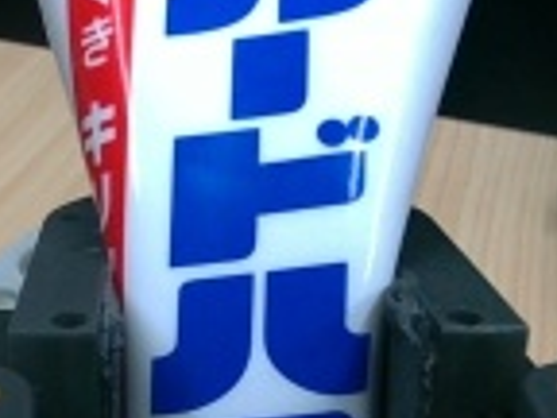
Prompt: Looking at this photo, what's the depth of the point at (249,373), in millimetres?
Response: 88 millimetres.

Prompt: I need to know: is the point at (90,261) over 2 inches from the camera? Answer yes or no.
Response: Yes.

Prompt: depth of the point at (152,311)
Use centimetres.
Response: 8.7 centimetres.

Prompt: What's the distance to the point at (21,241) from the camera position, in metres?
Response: 0.390 metres.

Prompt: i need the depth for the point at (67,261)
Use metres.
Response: 0.089 metres.

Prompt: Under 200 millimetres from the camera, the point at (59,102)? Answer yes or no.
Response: No.

